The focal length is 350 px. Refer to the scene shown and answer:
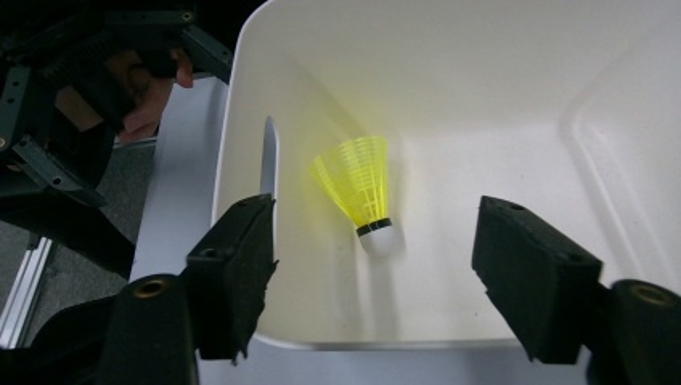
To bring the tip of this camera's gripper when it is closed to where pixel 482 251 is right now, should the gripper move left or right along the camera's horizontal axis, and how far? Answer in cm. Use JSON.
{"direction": "right", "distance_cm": 3.3}

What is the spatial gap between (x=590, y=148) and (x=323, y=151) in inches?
8.31

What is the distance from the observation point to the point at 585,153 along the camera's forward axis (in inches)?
10.79

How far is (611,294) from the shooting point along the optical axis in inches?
2.60

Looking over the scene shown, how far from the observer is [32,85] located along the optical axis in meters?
0.18

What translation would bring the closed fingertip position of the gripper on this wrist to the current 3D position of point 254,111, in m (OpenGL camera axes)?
(-0.053, 0.049, -0.070)

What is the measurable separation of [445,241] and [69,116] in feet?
0.92

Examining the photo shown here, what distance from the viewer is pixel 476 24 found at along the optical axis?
0.22m

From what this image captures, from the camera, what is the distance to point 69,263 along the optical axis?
108.2cm

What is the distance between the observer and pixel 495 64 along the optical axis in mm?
248

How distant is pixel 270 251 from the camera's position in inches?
3.95

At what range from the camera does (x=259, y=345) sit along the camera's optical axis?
0.826 ft

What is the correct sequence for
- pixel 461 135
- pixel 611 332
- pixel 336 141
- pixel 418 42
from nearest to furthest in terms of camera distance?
pixel 611 332 → pixel 418 42 → pixel 336 141 → pixel 461 135

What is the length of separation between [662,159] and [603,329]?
240mm

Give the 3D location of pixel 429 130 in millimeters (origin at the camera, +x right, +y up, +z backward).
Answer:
(75, 52, -294)

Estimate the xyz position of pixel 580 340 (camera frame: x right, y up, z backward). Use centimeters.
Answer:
(5.0, -3.1, -7.2)

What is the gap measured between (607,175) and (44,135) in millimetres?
367

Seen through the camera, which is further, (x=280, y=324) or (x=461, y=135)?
(x=461, y=135)

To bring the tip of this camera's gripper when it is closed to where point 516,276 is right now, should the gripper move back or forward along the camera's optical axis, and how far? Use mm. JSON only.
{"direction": "back", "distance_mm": 30}

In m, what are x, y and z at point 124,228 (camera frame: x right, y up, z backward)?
(-0.689, -0.117, -1.110)

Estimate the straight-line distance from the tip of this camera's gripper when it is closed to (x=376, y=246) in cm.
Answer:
13.7

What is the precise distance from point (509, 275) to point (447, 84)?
0.20m

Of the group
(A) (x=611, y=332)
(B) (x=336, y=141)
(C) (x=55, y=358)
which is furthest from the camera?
(C) (x=55, y=358)

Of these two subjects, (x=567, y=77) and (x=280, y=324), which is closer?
(x=280, y=324)

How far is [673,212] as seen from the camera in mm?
228

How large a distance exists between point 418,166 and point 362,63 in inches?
3.93

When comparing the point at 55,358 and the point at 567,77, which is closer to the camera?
the point at 567,77
